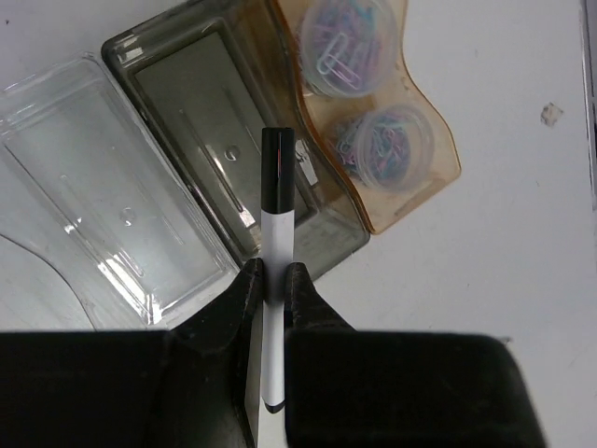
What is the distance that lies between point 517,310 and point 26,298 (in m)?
0.48

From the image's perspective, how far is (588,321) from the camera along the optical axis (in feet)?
1.69

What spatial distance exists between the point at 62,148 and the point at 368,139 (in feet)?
0.60

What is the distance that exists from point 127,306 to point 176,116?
0.433 feet

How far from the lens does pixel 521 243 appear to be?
401mm

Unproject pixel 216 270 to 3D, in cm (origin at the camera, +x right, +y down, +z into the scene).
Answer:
(-5.5, 3.1, 26.8)

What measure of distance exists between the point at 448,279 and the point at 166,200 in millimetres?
283

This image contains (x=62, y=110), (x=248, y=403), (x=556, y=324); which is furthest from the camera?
(x=556, y=324)

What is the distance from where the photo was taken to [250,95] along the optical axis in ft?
0.79

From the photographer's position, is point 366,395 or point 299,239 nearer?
point 366,395

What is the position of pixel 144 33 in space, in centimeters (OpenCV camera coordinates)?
(-6.3, -8.3, 15.4)

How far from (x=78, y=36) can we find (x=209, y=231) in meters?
0.14

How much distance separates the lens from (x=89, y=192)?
22.1 centimetres

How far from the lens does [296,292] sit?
0.11m

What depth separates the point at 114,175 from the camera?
22.4cm

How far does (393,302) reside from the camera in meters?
0.35

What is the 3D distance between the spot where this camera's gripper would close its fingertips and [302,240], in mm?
116

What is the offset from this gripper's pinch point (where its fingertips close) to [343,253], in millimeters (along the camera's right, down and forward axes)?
(38, -1, 81)

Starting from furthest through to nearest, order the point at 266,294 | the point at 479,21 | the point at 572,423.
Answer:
the point at 572,423, the point at 479,21, the point at 266,294

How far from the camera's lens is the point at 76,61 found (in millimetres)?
200

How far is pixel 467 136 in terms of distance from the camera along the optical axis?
1.076ft

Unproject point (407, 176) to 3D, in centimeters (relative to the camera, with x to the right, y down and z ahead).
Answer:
(7.7, -3.4, 24.4)

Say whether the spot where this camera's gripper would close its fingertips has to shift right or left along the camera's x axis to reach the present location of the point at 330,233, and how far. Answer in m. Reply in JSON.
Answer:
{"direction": "right", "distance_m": 0.032}

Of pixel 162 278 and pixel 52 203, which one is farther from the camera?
pixel 162 278

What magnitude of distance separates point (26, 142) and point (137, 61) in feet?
0.25

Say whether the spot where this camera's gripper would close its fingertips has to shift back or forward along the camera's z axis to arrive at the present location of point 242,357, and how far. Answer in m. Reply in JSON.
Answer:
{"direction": "back", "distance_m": 0.080}
